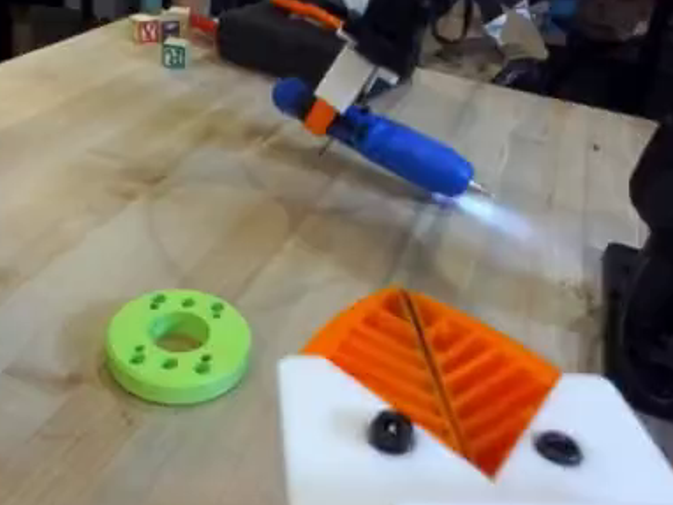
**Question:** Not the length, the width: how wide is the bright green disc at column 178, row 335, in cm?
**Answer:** 8.4 centimetres

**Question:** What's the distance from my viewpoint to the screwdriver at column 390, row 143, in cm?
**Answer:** 58.8 centimetres

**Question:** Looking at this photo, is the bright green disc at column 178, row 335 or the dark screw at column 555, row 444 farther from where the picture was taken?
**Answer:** the bright green disc

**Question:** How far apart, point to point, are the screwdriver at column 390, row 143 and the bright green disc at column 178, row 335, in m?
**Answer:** 0.295 metres

